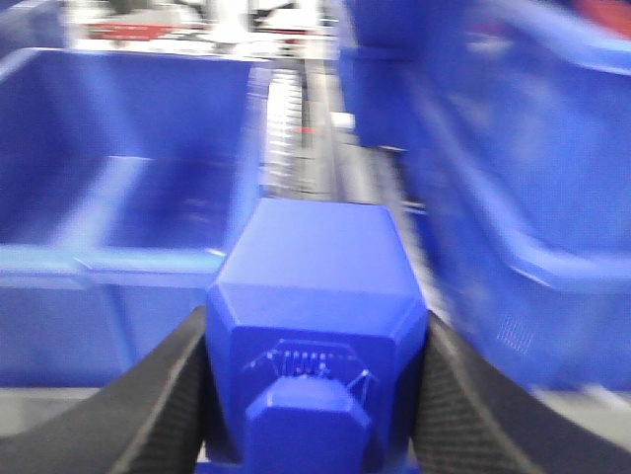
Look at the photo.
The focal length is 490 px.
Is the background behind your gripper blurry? Yes, the background is blurry.
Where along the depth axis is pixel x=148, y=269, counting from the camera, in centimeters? 34.5 centimetres
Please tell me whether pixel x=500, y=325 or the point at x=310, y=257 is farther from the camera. pixel x=500, y=325
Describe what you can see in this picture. A shiny blue faceted object sits between two dark gripper fingers, with large blue bins or containers blurred in the background.
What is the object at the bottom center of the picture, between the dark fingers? It is a shiny blue faceted object with a smaller blue knob-like part sticking out toward the camera.
